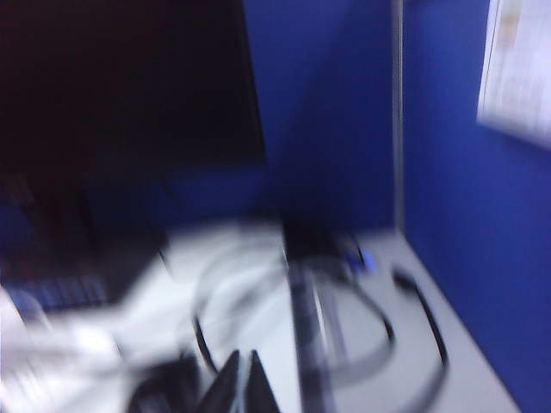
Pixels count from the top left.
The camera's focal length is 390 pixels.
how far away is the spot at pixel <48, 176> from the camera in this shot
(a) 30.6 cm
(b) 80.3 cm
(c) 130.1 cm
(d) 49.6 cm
d
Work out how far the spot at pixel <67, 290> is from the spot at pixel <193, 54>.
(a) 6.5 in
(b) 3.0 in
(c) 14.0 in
c
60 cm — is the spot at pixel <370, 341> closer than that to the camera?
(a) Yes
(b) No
a
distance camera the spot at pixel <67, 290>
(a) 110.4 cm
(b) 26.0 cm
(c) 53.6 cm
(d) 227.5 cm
c
